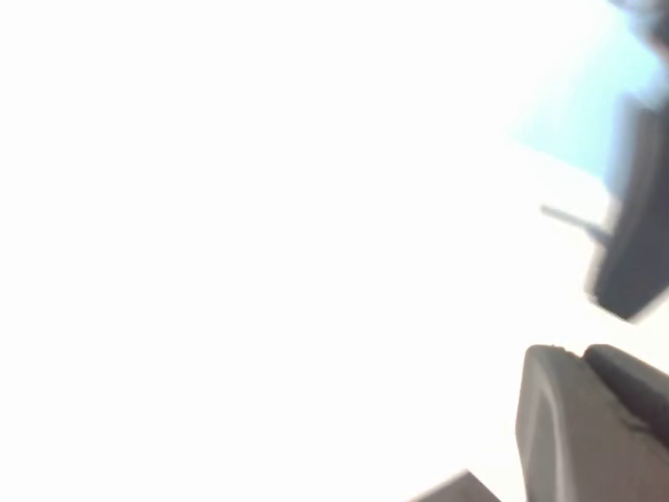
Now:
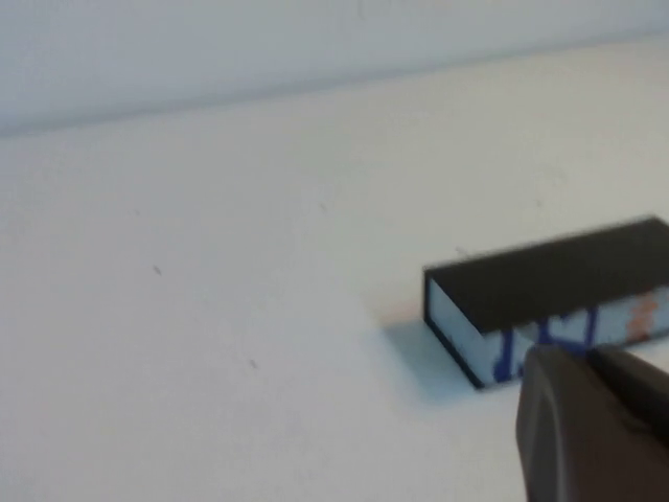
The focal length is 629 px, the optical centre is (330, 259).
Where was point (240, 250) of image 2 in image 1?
out of view
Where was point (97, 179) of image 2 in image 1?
out of view
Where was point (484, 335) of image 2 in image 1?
out of view
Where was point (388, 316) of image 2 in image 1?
out of view
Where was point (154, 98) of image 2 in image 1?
out of view
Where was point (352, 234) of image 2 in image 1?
out of view
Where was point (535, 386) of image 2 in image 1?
on the gripper
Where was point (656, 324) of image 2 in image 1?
out of view
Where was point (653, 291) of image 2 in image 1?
out of view
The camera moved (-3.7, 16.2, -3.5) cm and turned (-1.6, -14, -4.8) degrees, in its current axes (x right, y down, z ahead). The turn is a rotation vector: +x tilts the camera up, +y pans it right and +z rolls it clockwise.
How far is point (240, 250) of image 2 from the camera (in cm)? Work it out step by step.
Same point in image 1: out of view, so can't triangulate
Depth by eye ~ 45.6 cm
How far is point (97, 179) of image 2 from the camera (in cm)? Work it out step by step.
Same point in image 1: out of view, so can't triangulate
Depth by eye ~ 57.5 cm
